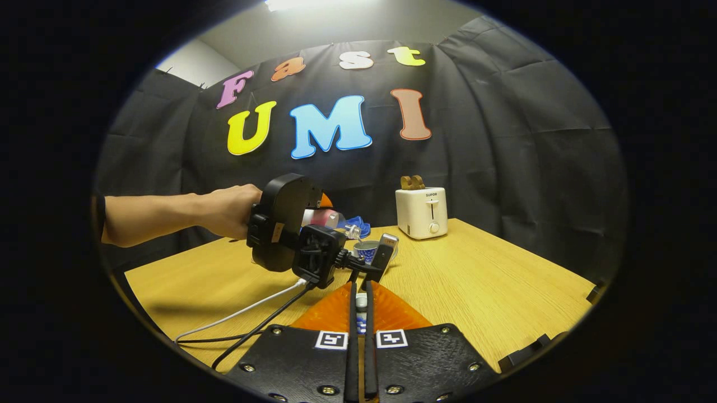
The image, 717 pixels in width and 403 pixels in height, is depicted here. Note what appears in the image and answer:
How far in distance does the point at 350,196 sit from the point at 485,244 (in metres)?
0.551

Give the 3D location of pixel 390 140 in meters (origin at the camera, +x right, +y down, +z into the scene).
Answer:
(0.133, -0.324, 0.724)

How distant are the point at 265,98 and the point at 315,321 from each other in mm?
1073

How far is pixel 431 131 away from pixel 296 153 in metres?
0.631

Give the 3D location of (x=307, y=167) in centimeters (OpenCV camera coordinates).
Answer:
(-22.4, -18.6, 72.9)

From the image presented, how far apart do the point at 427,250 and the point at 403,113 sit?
0.681 meters

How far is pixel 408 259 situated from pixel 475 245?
0.657ft

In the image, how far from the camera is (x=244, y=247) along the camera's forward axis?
599 mm

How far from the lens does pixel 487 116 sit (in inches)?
22.33

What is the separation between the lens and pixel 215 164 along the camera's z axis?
0.705 m

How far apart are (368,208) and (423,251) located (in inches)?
14.40

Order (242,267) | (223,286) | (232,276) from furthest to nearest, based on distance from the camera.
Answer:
1. (242,267)
2. (232,276)
3. (223,286)

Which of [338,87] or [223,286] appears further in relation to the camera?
[338,87]

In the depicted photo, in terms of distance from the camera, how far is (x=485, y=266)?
0.936 feet

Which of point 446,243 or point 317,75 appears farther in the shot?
point 317,75

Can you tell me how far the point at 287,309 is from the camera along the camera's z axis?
0.233 metres

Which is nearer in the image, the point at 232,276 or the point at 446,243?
the point at 232,276

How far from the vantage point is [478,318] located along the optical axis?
0.153 metres

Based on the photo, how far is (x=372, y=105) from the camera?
710 mm

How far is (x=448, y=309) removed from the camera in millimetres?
195

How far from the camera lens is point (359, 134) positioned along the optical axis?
0.718 meters

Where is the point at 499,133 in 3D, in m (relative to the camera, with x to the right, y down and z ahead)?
(0.611, -0.358, 0.537)

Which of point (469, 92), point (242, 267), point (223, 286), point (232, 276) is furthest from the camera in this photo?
point (469, 92)
